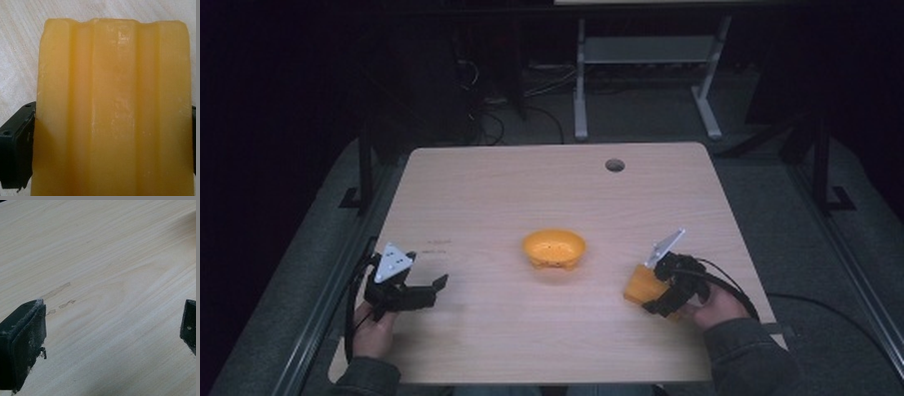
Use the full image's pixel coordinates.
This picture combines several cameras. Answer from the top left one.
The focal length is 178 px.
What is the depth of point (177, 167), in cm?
7.7
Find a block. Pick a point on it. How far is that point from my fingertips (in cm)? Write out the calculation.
Where the fingertips would meet: at (104, 108), depth ≈ 11.2 cm
Block: at (114, 110), depth ≈ 7.7 cm
Ahead = object depth - fingertip depth = 7.7 - 11.2 = -3.5 cm
Right of the fingertips ≈ 0.1 cm
Down from the fingertips ≈ -0.1 cm
Straight-line distance = √(ahead² + right² + down²) = √((-3.5)² + 0.1² + (-0.1)²) = 3.5 cm
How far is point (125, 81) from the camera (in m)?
0.078
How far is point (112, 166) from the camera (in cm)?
7.4
